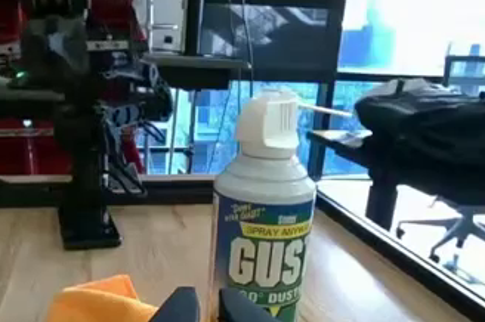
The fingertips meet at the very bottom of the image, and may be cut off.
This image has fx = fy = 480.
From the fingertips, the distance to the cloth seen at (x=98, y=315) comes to 23.6 cm.
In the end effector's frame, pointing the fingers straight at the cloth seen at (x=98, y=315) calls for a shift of 6.3 cm left and 11.8 cm down.
